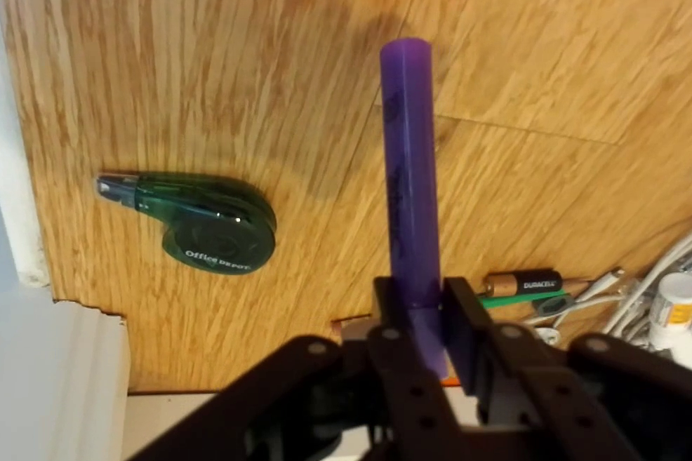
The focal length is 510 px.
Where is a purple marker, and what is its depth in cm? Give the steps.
Pixel: (411, 168)
Endpoints: (388, 210), (436, 207)
Size in the image = √((436 - 388)² + (210 - 207)²) = 48 px
Real size ≈ 1.5 cm
Distance from the camera = focal length · real size / size in the image = 510 · 1.5 / 48 = 15.9 cm
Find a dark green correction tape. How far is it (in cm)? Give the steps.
Pixel: (216, 227)
Endpoints: (180, 262), (189, 173)
Size in the image = √((189 - 180)² + (262 - 173)²) = 89 px
Real size ≈ 4.4 cm
Distance from the camera = focal length · real size / size in the image = 510 · 4.4 / 89 = 25.2 cm
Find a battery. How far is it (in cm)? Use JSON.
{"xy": [521, 283], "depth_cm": 32.0}
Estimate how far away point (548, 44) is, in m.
0.215
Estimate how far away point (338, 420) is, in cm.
12.2
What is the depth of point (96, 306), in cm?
29.7
